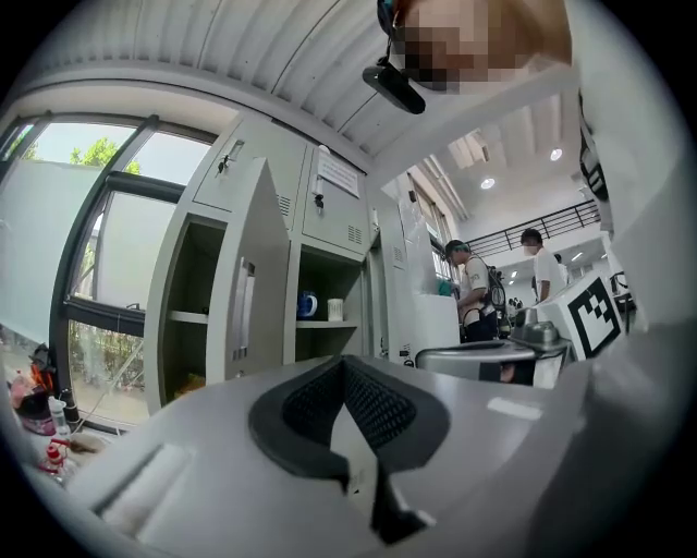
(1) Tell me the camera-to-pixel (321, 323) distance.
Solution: 43.1 cm
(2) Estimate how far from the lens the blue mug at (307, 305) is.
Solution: 47.9 cm
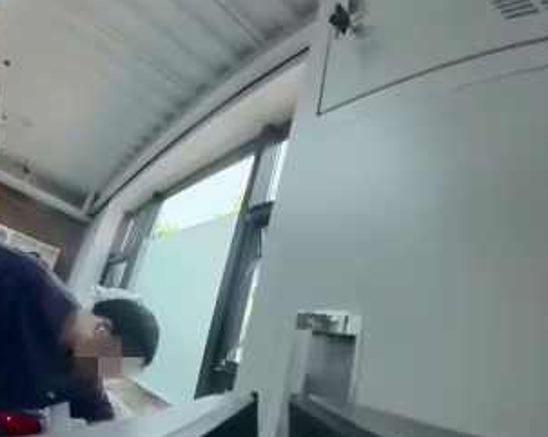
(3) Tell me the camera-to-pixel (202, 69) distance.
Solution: 186.0 cm
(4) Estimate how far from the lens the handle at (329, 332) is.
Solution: 13.6 cm
